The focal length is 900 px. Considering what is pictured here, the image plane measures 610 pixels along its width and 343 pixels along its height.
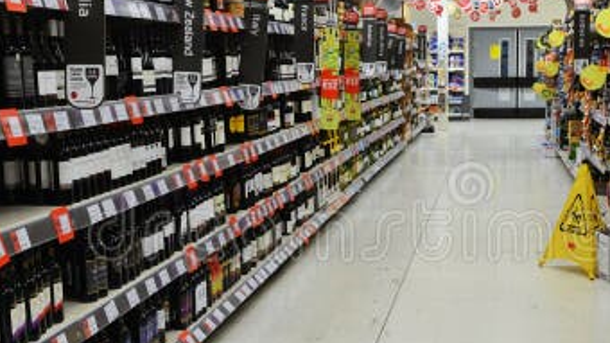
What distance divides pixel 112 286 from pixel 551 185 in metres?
8.51

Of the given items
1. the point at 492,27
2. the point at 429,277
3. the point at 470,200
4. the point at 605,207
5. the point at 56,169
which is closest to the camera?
the point at 56,169

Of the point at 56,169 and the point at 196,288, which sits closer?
the point at 56,169

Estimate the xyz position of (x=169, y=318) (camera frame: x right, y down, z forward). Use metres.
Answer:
(-0.72, 0.78, 4.81)

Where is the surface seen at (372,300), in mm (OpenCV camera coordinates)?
(462, 882, 6088)

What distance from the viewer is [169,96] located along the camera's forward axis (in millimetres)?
4387

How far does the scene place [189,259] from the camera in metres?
4.73

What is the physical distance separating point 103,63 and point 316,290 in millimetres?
3488

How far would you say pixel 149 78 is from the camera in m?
4.27

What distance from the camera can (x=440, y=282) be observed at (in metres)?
6.54

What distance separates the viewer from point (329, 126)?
7.27 m

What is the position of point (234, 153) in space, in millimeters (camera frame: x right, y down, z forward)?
(-423, -105, 5483)

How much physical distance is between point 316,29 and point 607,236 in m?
3.00

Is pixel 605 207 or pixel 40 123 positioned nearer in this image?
pixel 40 123

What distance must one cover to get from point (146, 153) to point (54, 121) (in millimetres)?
1104

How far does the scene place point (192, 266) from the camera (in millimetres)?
4773

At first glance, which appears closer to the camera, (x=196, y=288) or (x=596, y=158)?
(x=196, y=288)

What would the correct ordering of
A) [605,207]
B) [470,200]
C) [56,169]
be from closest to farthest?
[56,169]
[605,207]
[470,200]

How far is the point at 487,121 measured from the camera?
25.7 meters

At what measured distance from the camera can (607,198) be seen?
8.44 meters

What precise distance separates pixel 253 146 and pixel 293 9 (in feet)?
5.27

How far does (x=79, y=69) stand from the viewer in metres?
3.30

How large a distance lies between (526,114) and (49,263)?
966 inches
